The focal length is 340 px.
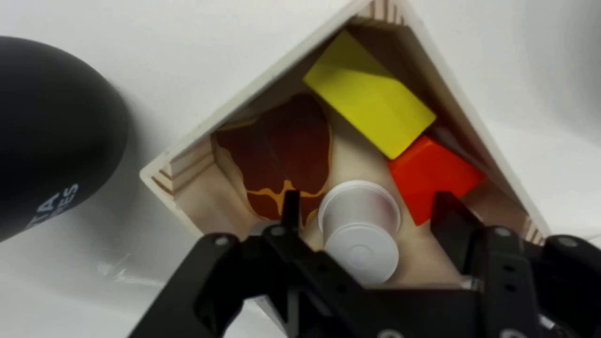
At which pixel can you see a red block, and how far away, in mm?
(431, 173), 156 mm

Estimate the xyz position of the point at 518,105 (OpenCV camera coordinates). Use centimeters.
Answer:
(11.7, -3.5, 18.7)

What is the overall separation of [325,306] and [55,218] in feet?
0.79

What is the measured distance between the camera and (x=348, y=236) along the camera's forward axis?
0.15 metres

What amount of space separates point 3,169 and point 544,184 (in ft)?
0.85

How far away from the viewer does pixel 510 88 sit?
0.18m

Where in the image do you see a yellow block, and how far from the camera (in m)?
(371, 93), 0.143 m

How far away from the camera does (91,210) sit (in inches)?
9.30

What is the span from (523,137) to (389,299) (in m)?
0.15

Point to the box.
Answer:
(258, 87)

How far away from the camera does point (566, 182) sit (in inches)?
7.83

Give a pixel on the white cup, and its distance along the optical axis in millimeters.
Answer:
(362, 250), 156 millimeters

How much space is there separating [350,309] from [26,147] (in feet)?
0.44

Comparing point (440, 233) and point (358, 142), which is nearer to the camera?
point (440, 233)

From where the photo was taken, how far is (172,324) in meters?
0.08

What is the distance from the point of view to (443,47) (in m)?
0.18

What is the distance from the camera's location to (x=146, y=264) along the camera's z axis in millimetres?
247

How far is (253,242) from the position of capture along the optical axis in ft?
0.40

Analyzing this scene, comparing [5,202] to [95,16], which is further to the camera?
[95,16]

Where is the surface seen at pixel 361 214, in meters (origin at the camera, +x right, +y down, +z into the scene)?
(0.027, 0.021, 0.160)

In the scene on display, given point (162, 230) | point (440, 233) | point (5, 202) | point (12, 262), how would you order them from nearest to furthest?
point (5, 202) → point (440, 233) → point (162, 230) → point (12, 262)
